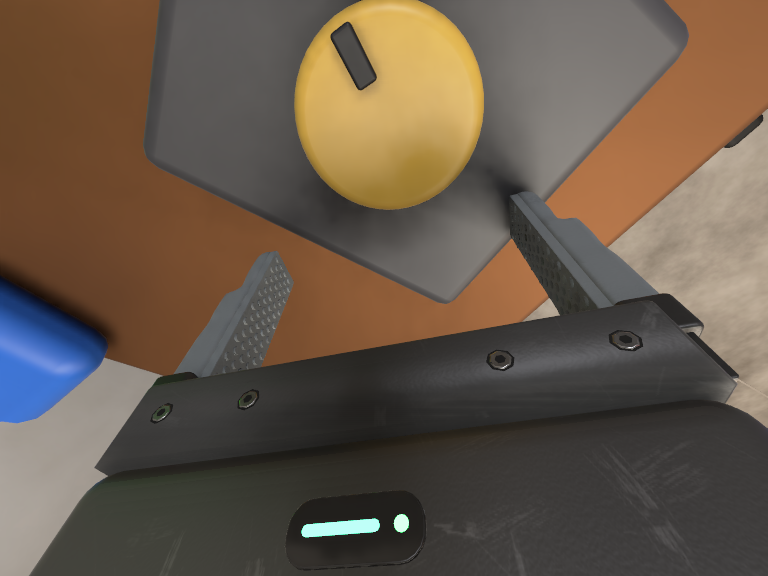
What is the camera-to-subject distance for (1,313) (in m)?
0.208

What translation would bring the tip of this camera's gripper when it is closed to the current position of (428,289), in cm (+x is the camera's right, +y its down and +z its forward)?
(2.0, 2.2, 1.7)

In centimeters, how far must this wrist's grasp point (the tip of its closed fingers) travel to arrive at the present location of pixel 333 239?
2.7

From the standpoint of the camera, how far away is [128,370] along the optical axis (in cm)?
147.0

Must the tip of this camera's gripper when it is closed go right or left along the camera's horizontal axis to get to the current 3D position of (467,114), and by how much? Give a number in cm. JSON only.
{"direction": "right", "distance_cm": 2.0}

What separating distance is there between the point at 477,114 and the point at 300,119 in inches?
2.01

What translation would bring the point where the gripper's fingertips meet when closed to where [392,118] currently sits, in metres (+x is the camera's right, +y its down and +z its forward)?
(-0.001, -0.028, -0.058)

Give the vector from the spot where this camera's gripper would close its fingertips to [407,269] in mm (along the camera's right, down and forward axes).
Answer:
(8, 12, 10)

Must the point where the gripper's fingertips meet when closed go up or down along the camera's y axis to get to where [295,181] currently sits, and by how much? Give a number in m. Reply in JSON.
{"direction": "up", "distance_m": 0.023}

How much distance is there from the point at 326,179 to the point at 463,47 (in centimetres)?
5.2

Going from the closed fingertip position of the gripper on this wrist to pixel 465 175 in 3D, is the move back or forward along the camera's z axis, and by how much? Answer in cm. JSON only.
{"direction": "back", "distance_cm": 1.9}

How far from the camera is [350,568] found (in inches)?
1.56

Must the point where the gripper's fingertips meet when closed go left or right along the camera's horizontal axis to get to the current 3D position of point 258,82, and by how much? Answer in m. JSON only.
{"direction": "left", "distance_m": 0.048}

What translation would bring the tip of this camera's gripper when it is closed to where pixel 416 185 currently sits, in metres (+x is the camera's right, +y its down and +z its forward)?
(0.007, -0.012, -0.046)

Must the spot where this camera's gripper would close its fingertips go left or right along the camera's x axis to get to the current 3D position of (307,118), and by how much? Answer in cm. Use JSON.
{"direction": "left", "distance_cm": 2.6}

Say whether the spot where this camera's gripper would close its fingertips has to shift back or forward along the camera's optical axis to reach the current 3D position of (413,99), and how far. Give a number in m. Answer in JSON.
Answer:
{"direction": "back", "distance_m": 0.061}

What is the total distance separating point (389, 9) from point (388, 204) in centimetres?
5.0

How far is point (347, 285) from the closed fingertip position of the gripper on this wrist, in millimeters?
84

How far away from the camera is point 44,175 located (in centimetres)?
18.3

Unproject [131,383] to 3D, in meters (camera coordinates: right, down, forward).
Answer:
(-1.124, 0.425, 1.440)
